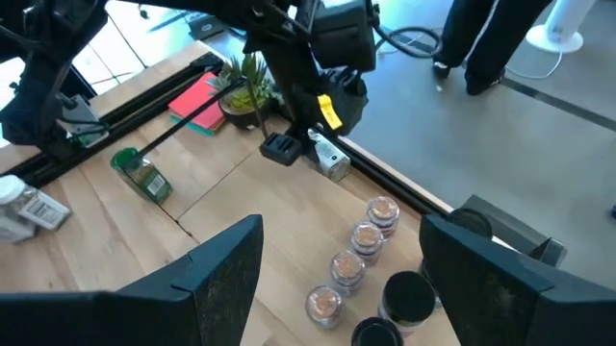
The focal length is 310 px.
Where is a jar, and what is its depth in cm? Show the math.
Pixel: (367, 236)
Endpoints: (351, 243), (382, 243)
Size in pixels = 382 - 351 = 31 px
Real size: about 3.6 cm
Distance from the camera = focal length * real size / size in pixels = 310 * 3.6 / 31 = 36.0 cm
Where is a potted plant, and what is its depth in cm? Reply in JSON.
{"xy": [234, 104], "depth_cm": 57.5}
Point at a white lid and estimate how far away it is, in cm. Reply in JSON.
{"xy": [12, 184], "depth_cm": 46.8}
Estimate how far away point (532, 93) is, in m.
1.689
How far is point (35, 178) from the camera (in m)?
0.591
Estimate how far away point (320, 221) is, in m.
0.445
